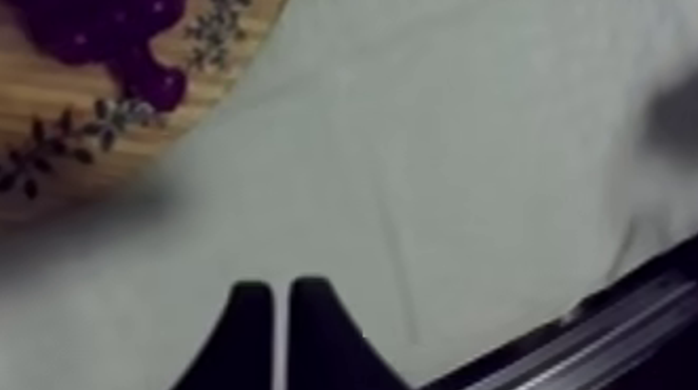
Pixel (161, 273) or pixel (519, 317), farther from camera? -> It's pixel (519, 317).
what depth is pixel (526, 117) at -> 37.6 cm or so.
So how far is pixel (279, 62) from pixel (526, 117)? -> 12.3 cm or so.
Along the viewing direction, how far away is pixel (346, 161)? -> The camera is 34.9 cm from pixel (346, 161).
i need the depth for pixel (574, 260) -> The camera is 40.9 cm from pixel (574, 260).
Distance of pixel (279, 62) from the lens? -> 32.7 cm, roughly.
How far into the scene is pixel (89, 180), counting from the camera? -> I'd estimate 30.2 cm.
